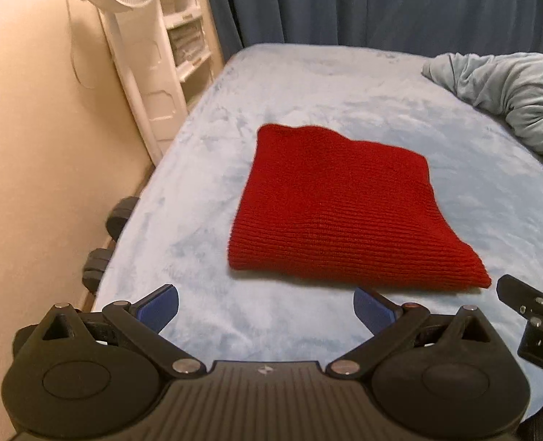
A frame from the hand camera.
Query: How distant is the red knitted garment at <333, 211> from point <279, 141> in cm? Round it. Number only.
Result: 16
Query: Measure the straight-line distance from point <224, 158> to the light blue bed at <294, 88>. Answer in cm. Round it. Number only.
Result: 41
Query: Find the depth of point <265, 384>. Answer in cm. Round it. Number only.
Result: 6
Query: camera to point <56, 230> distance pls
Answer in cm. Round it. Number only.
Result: 64
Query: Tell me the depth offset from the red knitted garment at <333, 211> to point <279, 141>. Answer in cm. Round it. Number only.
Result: 10
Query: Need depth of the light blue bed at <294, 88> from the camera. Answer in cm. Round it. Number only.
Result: 76
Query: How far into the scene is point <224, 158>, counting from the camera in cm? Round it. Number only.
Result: 52
